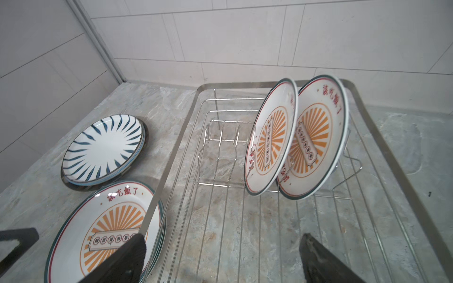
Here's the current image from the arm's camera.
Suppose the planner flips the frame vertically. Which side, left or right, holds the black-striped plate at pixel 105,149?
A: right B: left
B
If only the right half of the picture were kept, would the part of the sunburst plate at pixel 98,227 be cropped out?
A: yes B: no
A
